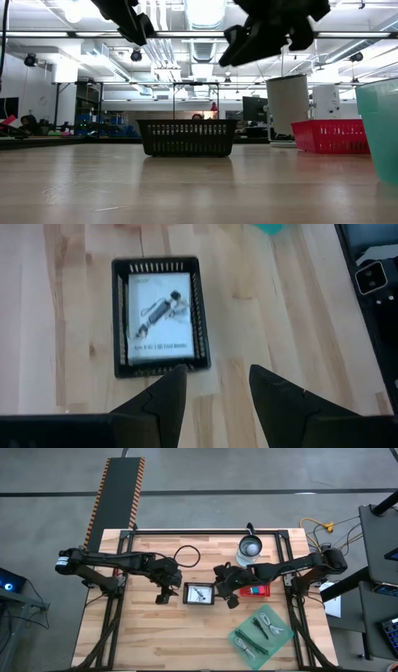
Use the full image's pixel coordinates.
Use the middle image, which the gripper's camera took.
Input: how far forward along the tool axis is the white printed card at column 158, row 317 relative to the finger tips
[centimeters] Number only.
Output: 15.8
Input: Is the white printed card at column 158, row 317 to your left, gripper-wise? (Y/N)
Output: Y
